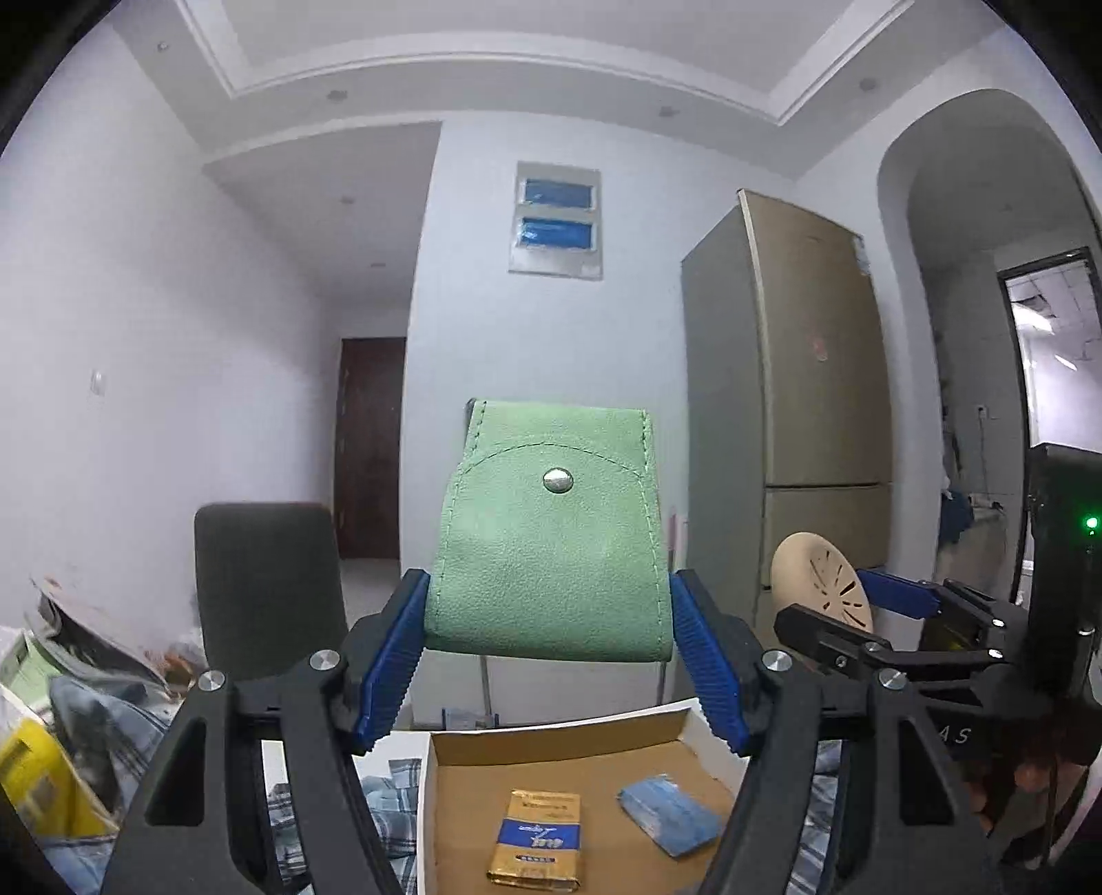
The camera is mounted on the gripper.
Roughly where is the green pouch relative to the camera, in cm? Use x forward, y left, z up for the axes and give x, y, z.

(11.5, 0.2, -3.0)

